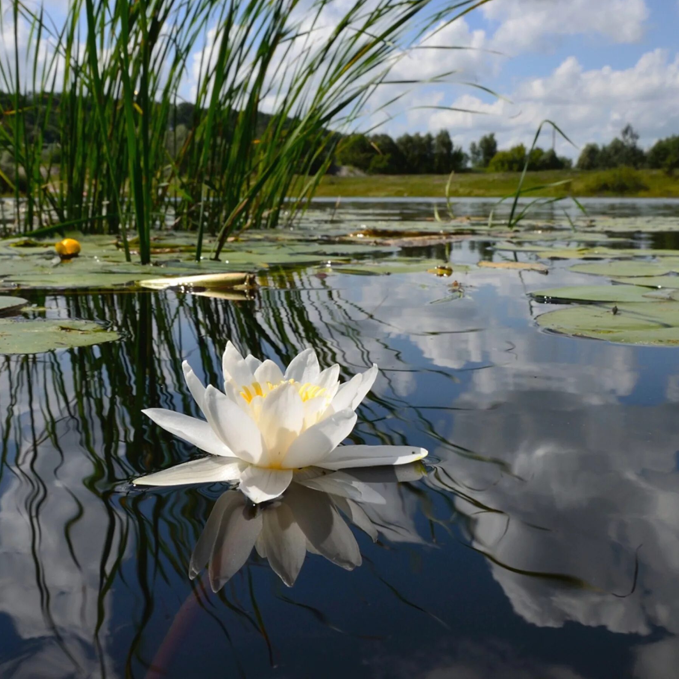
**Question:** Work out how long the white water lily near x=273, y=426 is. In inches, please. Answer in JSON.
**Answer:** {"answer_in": 4.4}

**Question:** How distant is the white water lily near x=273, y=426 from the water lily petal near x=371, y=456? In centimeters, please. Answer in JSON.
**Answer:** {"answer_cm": 4.3}

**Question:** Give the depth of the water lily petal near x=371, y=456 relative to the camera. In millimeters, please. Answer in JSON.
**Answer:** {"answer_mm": 384}

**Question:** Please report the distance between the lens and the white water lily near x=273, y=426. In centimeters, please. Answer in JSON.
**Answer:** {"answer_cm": 36.5}

